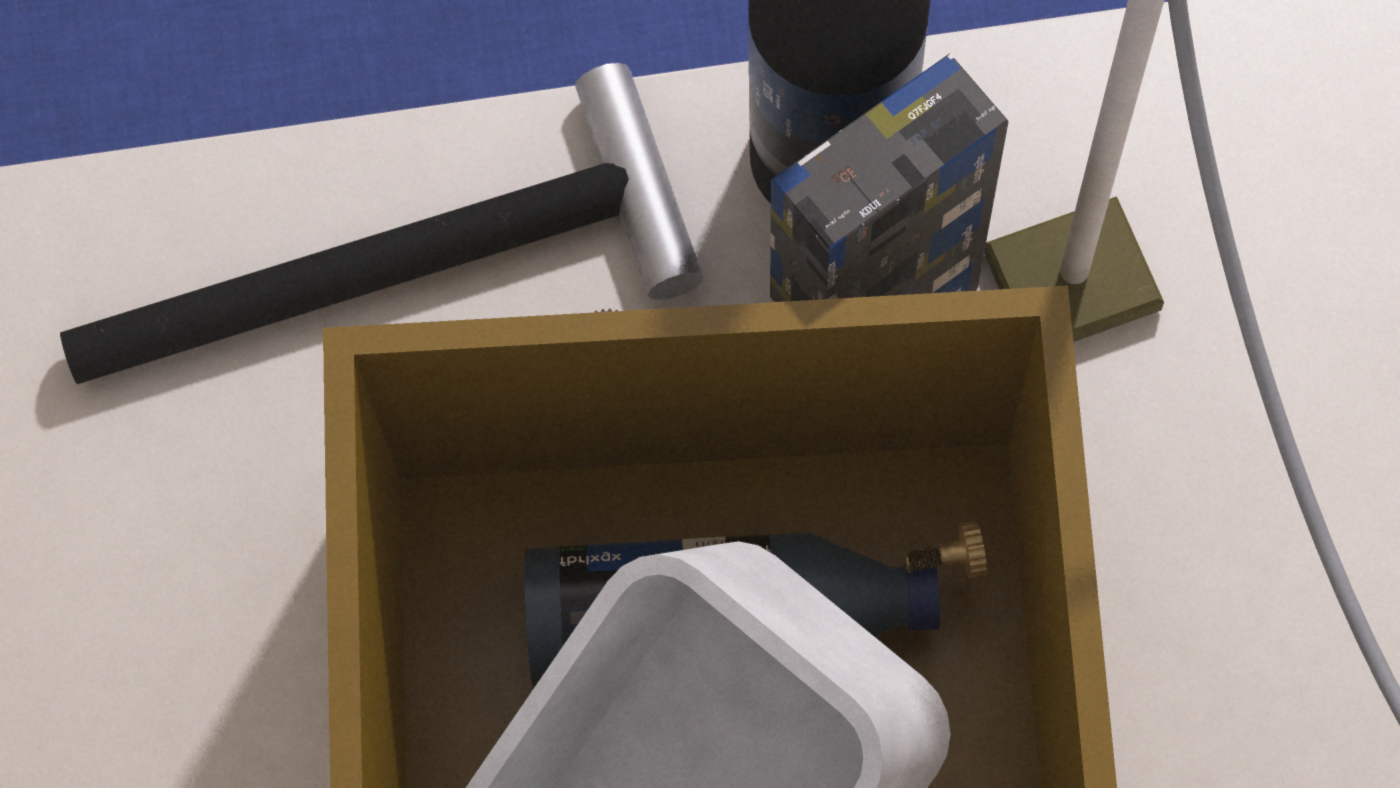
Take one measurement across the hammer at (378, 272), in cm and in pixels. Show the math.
Actual size ≈ 28.4 cm
Opposite edges: (75, 380), (665, 171)
Size in the image = √((665 - 75)² + (380 - 171)²) = 626 px
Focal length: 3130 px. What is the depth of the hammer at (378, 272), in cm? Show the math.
Distance = focal length · actual size / size in the image = 3130 · 28.4 / 626 = 142.0 cm
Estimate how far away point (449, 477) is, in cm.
141.3
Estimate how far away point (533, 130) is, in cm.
147.0
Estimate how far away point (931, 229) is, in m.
1.31
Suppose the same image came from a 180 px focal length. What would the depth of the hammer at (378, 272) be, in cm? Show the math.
Distance = focal length · actual size / size in the image = 180 · 28.4 / 626 = 8.2 cm
